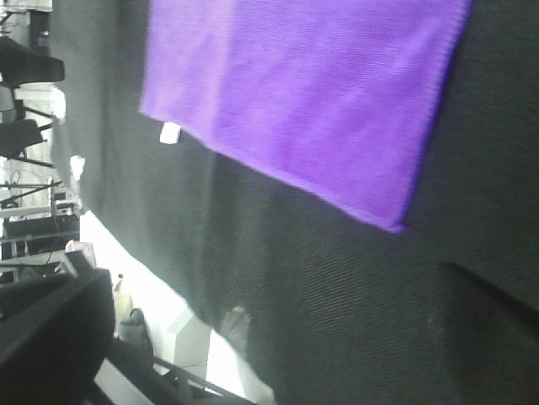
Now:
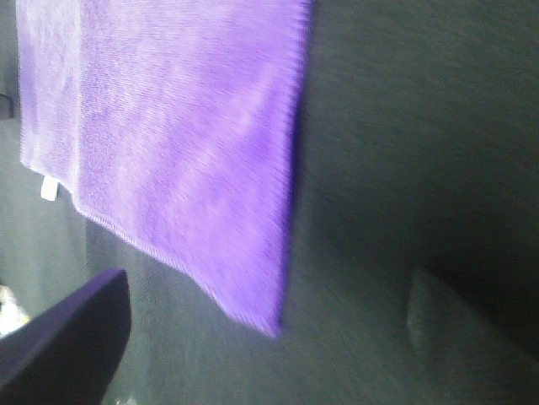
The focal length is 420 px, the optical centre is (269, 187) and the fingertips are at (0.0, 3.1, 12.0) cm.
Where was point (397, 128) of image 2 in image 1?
out of view
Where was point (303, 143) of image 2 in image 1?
[457, 77]
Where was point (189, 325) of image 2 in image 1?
[308, 236]
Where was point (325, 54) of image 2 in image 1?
[488, 10]
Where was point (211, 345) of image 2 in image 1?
[331, 250]
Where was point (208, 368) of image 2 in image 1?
[324, 268]
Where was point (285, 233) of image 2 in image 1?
[423, 150]
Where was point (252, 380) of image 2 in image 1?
[367, 272]
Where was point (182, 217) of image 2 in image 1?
[317, 146]
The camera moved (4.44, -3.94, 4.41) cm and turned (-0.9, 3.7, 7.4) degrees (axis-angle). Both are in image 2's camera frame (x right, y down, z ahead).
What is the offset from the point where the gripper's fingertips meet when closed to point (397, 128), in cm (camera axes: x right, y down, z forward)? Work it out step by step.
Match in image 1: out of view, so can't triangulate
Estimated depth ≈ 10.1 cm
Right of the camera = (x − centre x) × depth / focal length = (397 − 269) × 10.1 / 420 = 3.1 cm
Down from the camera = (y − centre y) × depth / focal length = (128 − 187) × 10.1 / 420 = -1.4 cm
Offset = (right, down, depth) − fingertips = (3.1, -1.4, 10.1) − (0.0, 3.1, 12.0) = (3.1, -4.5, -1.9) cm
If I closed now, would that point be between the fingertips? no
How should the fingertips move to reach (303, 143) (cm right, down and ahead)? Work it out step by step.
Match in image 1: (457, 77)
Lens distortion: small
Without the rotation = (457, 77) rotated by (0.9, -3.7, -7.4) degrees = (411, 52)
Shift in x = 411 − 303 = 108 px
Pixels from centre = 411 − 269 = 142 px
Depth = (focal length × move right − pixels from centre × move ahead) / shift = (420 × 4.44 − 142 × 4.41) / 108 = (1864.8 − 626.22) / 108 = 1238.58 / 108 = 11.5 cm
Right of the camera = (x − centre x) × depth / focal length = (303 − 269) × 11.5 / 420 = 0.9 cm
Down from the camera = (y − centre y) × depth / focal length = (143 − 187) × 11.5 / 420 = -1.2 cm
Offset = (right, down, depth) − fingertips = (0.9, -1.2, 11.5) − (0.0, 3.1, 12.0) = (0.9, -4.3, -0.5) cm
If I closed now, would that point be between the fingertips? no
